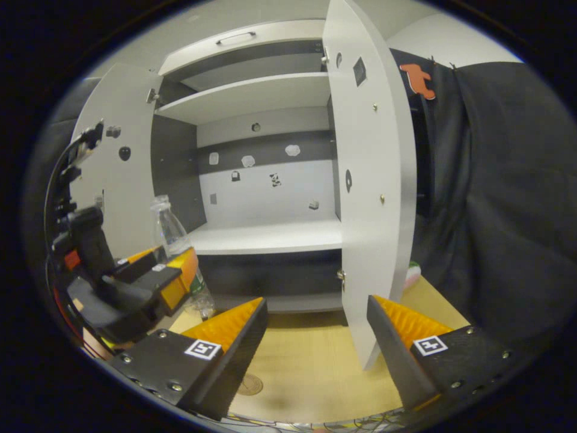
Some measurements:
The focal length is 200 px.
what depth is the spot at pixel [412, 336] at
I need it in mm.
roughly 68 mm
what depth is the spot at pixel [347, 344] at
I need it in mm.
roughly 404 mm
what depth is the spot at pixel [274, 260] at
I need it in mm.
roughly 738 mm
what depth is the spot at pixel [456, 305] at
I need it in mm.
roughly 657 mm
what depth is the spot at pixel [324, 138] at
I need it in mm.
roughly 597 mm
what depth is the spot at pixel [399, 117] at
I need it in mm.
roughly 111 mm
